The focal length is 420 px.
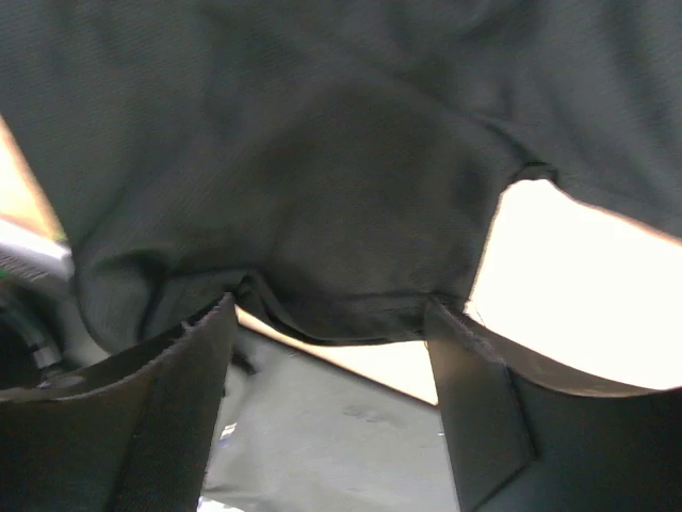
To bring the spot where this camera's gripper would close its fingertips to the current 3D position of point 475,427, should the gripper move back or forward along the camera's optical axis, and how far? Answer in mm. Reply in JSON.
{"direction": "back", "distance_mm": 50}

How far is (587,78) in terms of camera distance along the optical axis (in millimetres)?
117

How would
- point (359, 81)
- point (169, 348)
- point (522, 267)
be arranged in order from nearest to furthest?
point (169, 348)
point (359, 81)
point (522, 267)

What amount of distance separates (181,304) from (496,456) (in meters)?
0.12

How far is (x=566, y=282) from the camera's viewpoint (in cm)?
14.4

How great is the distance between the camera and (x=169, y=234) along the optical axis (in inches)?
5.56

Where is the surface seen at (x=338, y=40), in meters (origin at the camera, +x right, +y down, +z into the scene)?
(-0.001, -0.061, 0.116)

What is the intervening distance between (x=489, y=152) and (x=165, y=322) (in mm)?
129

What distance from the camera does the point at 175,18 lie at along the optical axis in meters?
0.12

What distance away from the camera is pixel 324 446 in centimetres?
18.3

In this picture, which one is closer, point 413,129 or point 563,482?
point 563,482

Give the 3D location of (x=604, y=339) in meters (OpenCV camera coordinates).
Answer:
(0.097, 0.030, 0.153)

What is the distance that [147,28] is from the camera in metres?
0.12

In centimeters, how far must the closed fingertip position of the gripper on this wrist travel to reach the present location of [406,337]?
3.0

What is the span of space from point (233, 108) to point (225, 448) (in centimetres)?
14.5

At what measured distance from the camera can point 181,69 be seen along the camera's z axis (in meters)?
0.12

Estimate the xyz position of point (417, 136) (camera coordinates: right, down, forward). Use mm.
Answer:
(23, -37, 126)

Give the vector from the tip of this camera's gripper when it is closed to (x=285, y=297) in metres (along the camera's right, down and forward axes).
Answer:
(-0.017, -0.004, 0.004)

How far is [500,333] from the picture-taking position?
0.15m

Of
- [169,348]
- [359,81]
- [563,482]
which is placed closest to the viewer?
[563,482]

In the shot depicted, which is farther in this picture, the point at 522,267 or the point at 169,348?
the point at 522,267

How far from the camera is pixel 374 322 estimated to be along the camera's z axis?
0.502 feet

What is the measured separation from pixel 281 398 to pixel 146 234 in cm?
8.5

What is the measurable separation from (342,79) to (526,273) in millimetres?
88

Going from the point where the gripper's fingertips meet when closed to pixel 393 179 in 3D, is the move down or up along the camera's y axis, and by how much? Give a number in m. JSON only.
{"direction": "up", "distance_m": 0.043}

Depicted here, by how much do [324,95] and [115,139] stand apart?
0.07 m
